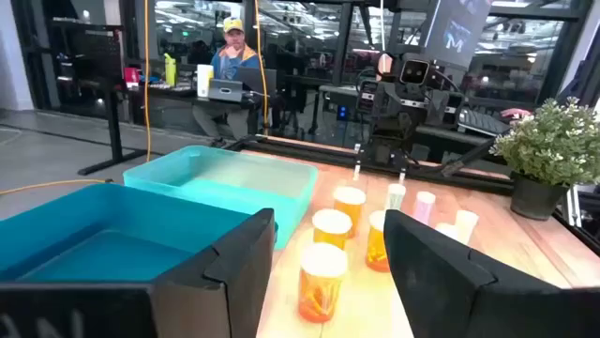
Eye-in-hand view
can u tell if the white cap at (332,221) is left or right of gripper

right

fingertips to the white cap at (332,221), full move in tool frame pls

right 2.7 centimeters, then down 13.5 centimeters, then forward 24.7 centimeters

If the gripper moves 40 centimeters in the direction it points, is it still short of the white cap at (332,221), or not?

nope

